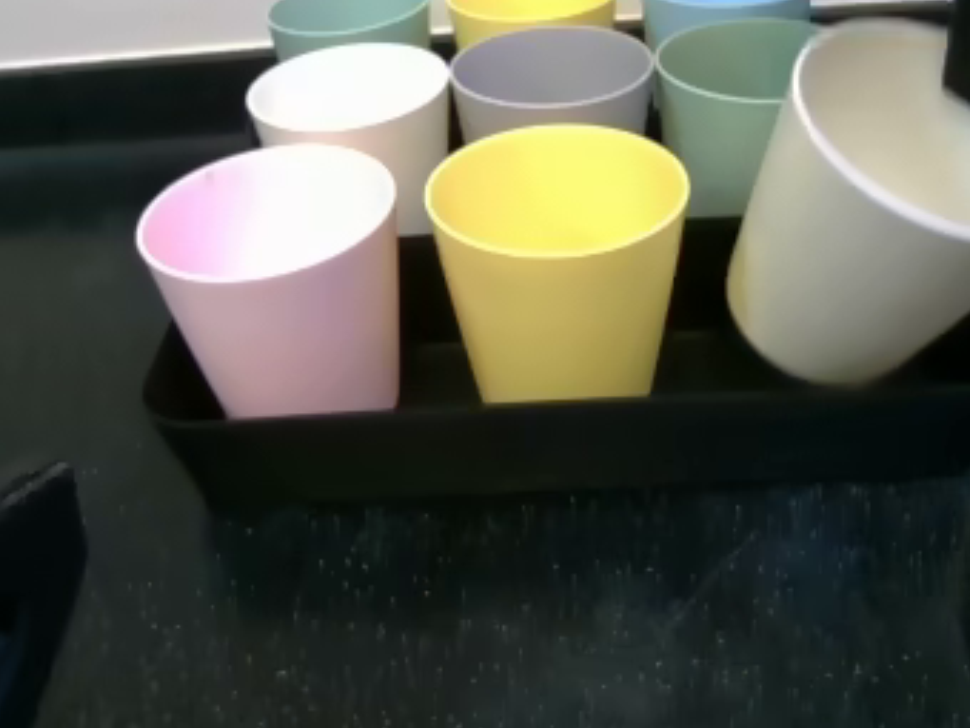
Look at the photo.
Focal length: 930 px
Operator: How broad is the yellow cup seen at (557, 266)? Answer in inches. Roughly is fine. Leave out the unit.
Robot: 3
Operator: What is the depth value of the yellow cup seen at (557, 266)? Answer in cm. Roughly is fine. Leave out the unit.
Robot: 25
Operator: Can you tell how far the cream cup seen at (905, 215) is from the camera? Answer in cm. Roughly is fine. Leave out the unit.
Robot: 22
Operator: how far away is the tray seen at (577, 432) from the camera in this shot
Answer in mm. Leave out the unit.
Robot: 267
